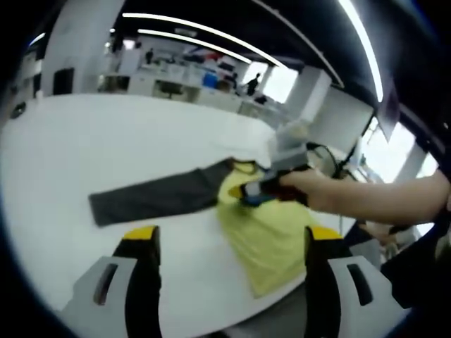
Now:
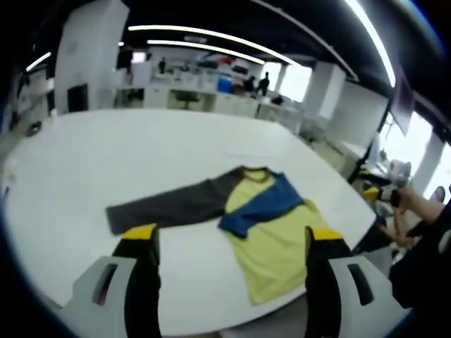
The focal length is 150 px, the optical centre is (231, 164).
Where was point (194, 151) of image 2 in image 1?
[182, 140]
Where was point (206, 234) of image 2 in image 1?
[199, 224]
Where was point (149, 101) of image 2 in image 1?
[134, 89]
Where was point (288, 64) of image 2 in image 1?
[275, 65]
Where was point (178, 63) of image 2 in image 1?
[165, 54]
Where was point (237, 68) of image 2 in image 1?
[223, 65]
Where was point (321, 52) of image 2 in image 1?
[310, 57]
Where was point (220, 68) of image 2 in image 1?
[206, 63]
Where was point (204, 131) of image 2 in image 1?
[191, 121]
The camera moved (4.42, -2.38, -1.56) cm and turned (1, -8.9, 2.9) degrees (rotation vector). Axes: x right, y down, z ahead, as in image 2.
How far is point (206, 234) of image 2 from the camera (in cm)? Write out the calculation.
In image 1: (199, 224)
Lens distortion: too large to triangulate
Depth by eye: about 32.3 cm
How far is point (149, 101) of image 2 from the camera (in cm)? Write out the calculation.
In image 1: (134, 89)
Lens distortion: too large to triangulate
Depth by eye: about 193.3 cm
